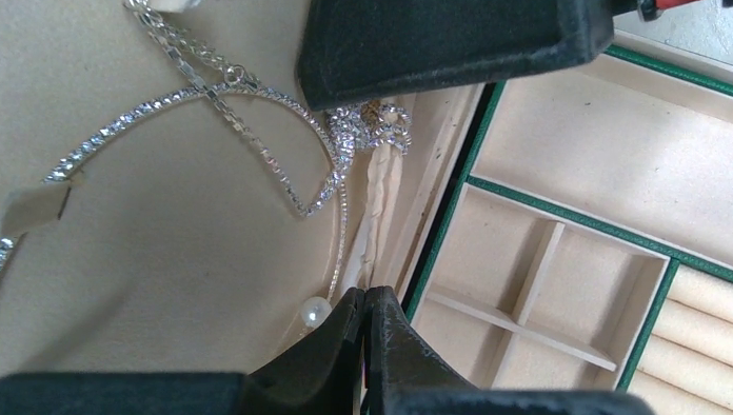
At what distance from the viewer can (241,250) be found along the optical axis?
14.0 cm

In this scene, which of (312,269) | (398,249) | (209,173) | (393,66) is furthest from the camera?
(398,249)

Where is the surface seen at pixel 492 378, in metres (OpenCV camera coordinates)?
(0.054, 0.073, 0.186)

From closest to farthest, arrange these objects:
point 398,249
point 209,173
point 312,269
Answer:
1. point 209,173
2. point 312,269
3. point 398,249

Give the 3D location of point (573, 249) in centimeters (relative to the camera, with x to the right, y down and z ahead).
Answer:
(8.7, 1.7, 18.3)

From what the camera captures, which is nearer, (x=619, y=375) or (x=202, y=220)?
(x=202, y=220)

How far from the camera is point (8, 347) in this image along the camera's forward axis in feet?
0.33

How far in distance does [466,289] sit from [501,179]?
0.05 meters

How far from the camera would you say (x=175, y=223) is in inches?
4.83

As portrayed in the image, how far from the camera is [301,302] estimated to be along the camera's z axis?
0.16 meters

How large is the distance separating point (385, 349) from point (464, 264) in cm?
10.7

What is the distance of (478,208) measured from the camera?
0.623 feet

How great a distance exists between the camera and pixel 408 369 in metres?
0.08

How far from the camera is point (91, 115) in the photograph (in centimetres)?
9.9

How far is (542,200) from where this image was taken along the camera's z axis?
0.599 ft

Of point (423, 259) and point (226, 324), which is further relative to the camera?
point (423, 259)

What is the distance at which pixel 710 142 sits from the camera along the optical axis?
7.08 inches

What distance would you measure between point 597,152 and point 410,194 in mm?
83

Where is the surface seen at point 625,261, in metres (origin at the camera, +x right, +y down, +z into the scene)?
(0.107, 0.022, 0.178)

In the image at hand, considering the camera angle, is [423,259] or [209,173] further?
[423,259]

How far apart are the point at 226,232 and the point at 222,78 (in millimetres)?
43

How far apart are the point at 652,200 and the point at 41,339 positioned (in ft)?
0.69

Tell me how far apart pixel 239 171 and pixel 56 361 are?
0.208ft
